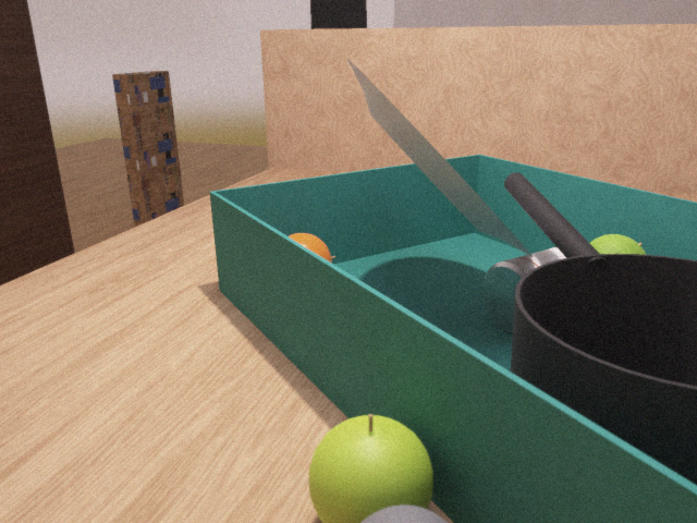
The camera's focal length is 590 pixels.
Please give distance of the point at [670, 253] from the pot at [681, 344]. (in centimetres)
19.2
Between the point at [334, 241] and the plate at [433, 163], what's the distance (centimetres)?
30.1
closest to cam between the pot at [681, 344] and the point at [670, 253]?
pot at [681, 344]
